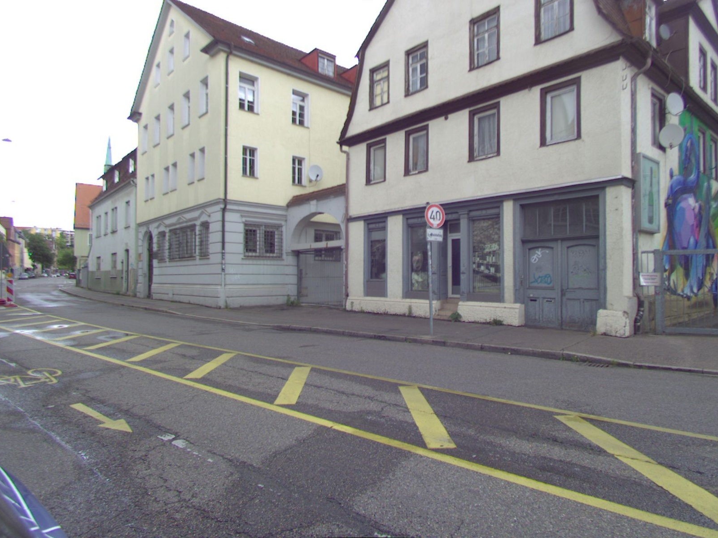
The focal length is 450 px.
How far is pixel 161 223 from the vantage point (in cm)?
2455

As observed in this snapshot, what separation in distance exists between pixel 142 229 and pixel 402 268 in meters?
18.7

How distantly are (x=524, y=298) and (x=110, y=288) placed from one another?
30920mm

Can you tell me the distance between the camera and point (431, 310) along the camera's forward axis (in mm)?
14379

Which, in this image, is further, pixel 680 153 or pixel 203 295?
pixel 203 295

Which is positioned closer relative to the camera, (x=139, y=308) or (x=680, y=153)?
(x=680, y=153)

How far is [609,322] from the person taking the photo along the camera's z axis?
34.0 ft

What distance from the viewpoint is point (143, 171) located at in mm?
26854

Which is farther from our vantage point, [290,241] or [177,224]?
[177,224]

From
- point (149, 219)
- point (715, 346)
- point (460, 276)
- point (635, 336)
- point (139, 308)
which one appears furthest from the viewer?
point (149, 219)

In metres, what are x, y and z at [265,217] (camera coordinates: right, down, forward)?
(-4.25, -2.30, 20.51)

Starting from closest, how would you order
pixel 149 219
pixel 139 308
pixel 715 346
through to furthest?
pixel 715 346, pixel 139 308, pixel 149 219

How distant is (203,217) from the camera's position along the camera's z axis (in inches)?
798

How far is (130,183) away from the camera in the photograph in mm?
28180

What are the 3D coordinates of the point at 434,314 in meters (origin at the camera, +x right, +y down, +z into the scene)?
(2.41, 1.43, 14.27)

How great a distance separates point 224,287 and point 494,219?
459 inches

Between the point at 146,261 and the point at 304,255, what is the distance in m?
11.6

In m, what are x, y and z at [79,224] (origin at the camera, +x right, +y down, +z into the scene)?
(-33.85, -5.27, 55.08)

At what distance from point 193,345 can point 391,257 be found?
821 centimetres

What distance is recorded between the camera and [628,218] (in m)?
10.5

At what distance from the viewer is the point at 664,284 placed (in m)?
10.4

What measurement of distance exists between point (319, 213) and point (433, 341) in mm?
10543

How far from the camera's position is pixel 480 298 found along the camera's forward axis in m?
13.2
